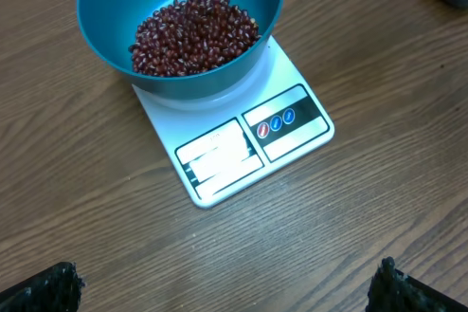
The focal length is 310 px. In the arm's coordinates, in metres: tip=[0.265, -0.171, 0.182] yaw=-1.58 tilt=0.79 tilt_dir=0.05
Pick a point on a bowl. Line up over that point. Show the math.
Bowl: at (111, 18)
Spot straight below the gripper: (241, 278)
Offset right in the image ≈ -0.117 m
Offset up in the image ≈ 0.224 m
Image right, in the arm's axes = (cos(yaw), sin(yaw)) = (cos(-1.58), sin(-1.58)) = (-0.009, -1.000)
Image up, in the arm's axes = (-sin(yaw), cos(yaw)) = (1.000, -0.009)
Move = offset right · image right + offset up · image up = -0.117 · (-0.009, -1.000) + 0.224 · (1.000, -0.009) = (0.225, 0.115) m
New position = tip + move = (0.265, -0.171) + (0.225, 0.115) = (0.490, -0.056) m
Distance to move = √(0.225² + 0.115²) = 0.253 m
Already lined up (within 0.02 m)? 0.253 ≥ 0.02, so no
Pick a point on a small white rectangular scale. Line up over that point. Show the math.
Small white rectangular scale: at (235, 133)
Spot straight below the gripper: (241, 278)
Offset right in the image ≈ -0.004 m
Offset up in the image ≈ 0.130 m
Image right, in the arm's axes = (cos(yaw), sin(yaw)) = (cos(-1.58), sin(-1.58)) = (-0.009, -1.000)
Image up, in the arm's axes = (-sin(yaw), cos(yaw)) = (1.000, -0.009)
Move = offset right · image right + offset up · image up = -0.004 · (-0.009, -1.000) + 0.130 · (1.000, -0.009) = (0.130, 0.003) m
New position = tip + move = (0.265, -0.171) + (0.130, 0.003) = (0.395, -0.168) m
Distance to move = √(0.130² + 0.003²) = 0.130 m
Already lined up (within 0.02 m)? 0.130 ≥ 0.02, so no
